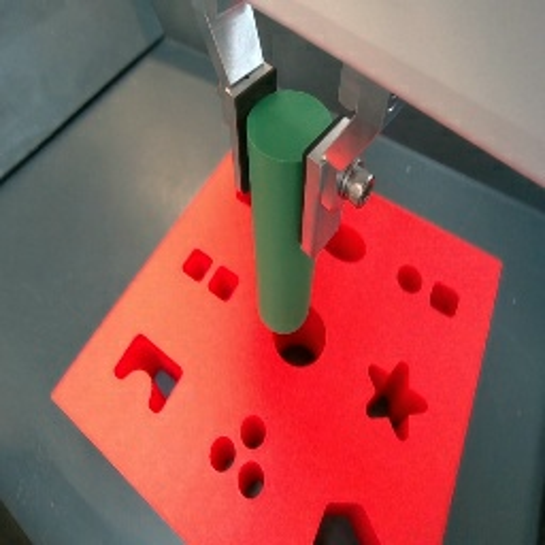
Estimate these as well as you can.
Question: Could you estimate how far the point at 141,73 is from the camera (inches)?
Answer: 17.9 in

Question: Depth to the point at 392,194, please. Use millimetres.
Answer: 343 mm

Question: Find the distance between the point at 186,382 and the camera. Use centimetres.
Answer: 21.2 cm

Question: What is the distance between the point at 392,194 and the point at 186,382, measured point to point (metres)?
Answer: 0.251 m

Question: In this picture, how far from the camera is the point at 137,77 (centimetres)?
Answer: 45.1 cm

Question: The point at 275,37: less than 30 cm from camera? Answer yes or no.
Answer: No

